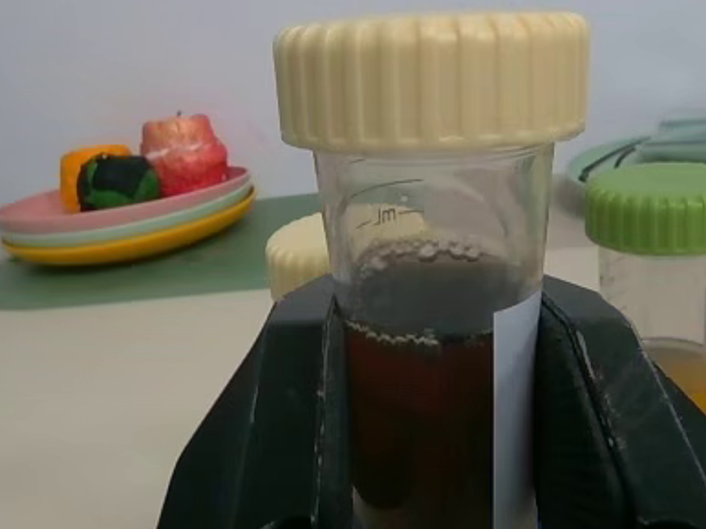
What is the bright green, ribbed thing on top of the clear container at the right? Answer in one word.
Lid

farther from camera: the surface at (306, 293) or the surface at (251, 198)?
surface at (251, 198)

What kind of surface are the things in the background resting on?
They are on a pale, flat surface with a green area towards the back.

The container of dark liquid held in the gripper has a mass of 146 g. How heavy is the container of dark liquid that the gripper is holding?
The container of dark liquid has a mass of 146 g.

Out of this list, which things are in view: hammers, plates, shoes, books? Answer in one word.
Plates

